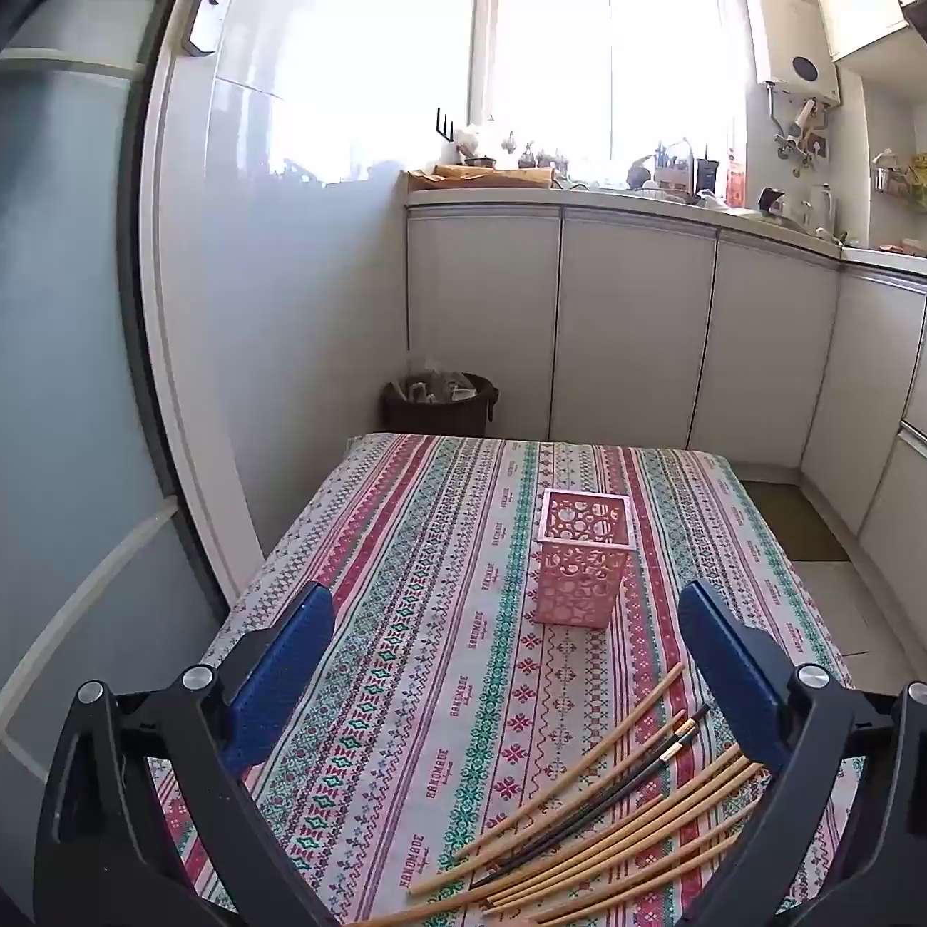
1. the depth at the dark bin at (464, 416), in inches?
~38.0 inches
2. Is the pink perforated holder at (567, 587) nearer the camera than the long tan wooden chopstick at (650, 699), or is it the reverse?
the long tan wooden chopstick
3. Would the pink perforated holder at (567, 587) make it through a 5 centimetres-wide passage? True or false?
false
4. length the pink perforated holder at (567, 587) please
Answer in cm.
~12.0 centimetres
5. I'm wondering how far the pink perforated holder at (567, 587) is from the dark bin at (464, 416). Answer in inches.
~26.2 inches
